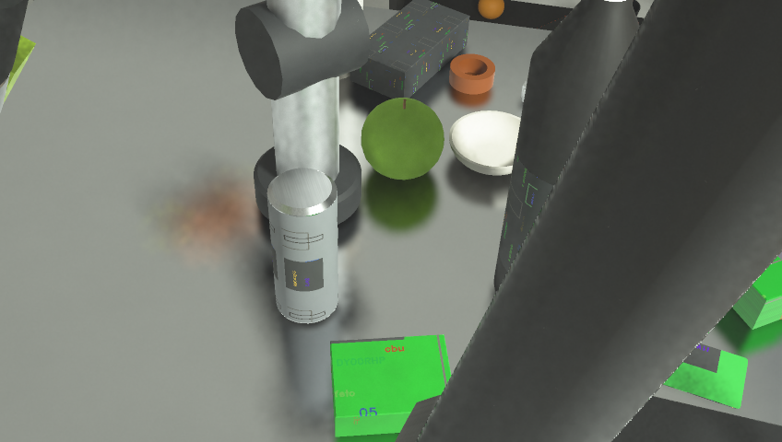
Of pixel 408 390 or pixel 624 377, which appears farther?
pixel 408 390

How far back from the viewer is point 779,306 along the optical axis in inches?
30.57

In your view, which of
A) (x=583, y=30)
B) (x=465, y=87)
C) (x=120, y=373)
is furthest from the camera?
(x=465, y=87)

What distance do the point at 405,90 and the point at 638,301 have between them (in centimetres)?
72.2

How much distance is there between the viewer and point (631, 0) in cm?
60.3

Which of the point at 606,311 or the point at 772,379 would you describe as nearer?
the point at 606,311

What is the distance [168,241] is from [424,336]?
10.27 inches

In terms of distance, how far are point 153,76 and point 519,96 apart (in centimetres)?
40.2

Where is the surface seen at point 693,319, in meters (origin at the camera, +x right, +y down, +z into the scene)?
(0.095, 0.031, 0.289)

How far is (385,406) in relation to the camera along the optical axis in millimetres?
688

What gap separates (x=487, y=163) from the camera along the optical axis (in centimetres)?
92.3

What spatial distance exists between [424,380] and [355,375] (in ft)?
0.174

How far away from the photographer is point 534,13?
2357 millimetres

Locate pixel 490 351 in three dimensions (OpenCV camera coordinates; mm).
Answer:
(38, 50, 353)

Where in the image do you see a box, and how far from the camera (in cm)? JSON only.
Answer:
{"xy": [412, 48], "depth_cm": 99.7}

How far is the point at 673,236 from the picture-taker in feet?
0.859

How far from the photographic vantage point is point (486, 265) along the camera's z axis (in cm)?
82.9

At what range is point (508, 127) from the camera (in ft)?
3.113
